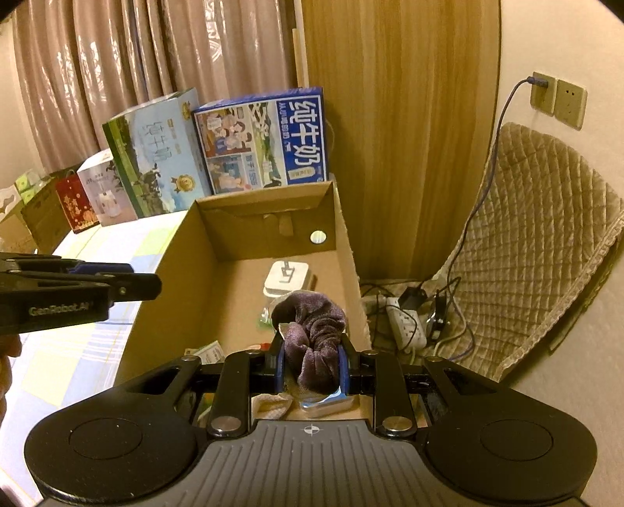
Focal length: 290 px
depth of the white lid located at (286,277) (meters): 0.412
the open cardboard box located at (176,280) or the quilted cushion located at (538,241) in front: open cardboard box
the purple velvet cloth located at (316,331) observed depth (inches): 5.3
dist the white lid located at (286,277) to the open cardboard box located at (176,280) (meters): 0.153
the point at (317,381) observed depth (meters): 0.116
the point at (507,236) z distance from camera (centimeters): 57.1
